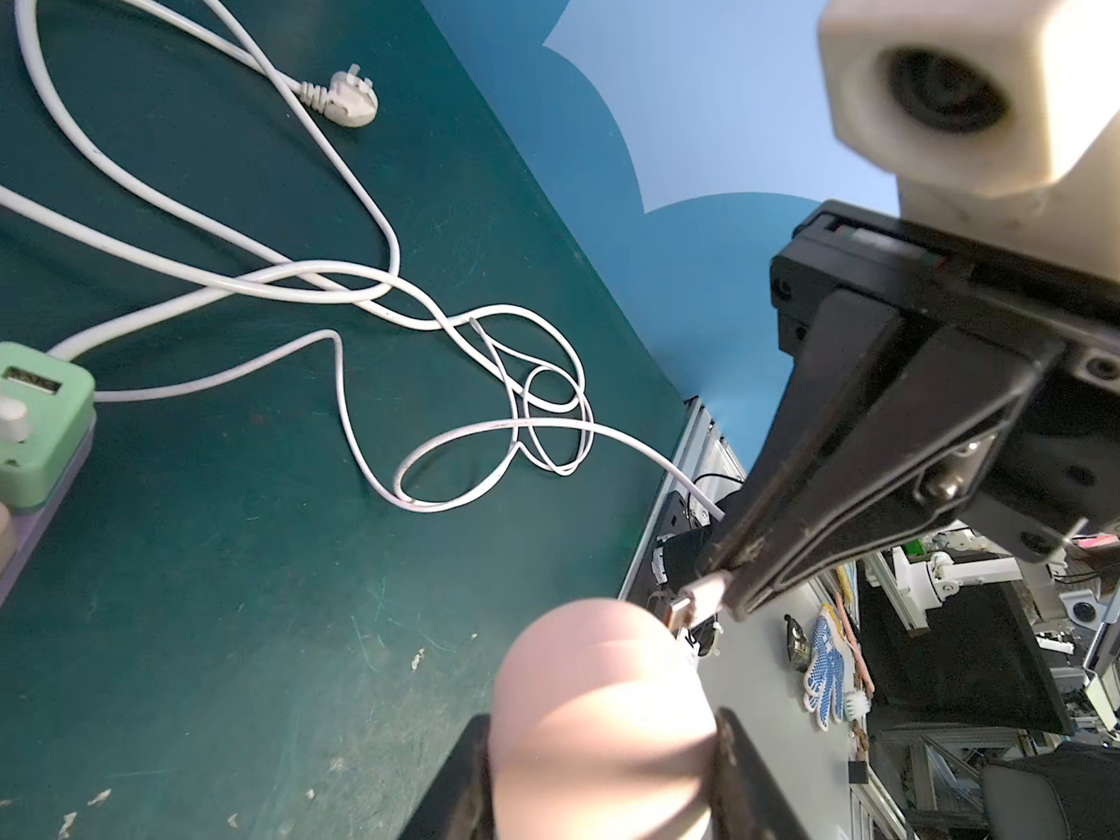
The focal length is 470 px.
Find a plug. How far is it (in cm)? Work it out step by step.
Pixel: (349, 104)
Edges: (315, 110), (373, 90)
Apparent size = √((373 − 315)² + (110 − 90)²) = 61 px
Actual size ≈ 4.6 cm
Depth = focal length × actual size ÷ apparent size = 470 × 4.6 ÷ 61 = 35.4 cm
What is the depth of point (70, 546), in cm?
20.0
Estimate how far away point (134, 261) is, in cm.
23.5
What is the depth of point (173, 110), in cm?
28.7
